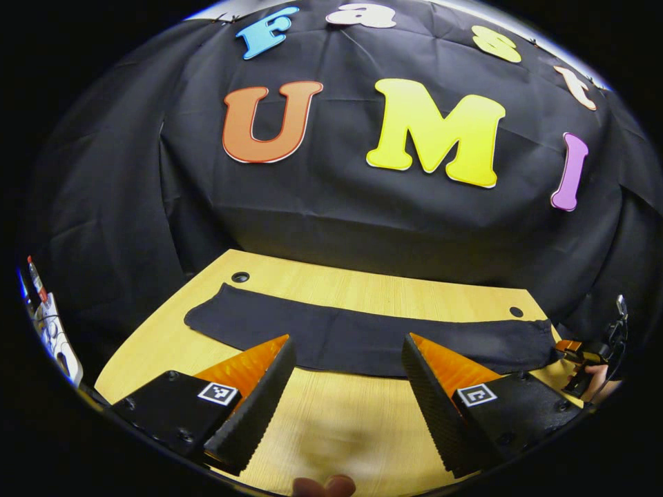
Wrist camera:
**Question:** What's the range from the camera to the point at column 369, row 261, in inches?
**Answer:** About 26.0 inches.

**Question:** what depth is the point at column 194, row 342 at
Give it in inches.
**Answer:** About 14.8 inches.

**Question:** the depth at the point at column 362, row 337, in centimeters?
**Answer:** About 45.1 centimeters.

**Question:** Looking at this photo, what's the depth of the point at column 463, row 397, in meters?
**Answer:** About 0.057 meters.

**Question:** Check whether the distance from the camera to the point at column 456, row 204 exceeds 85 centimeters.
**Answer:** No.

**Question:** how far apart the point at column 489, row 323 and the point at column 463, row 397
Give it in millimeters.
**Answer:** About 561 millimeters.

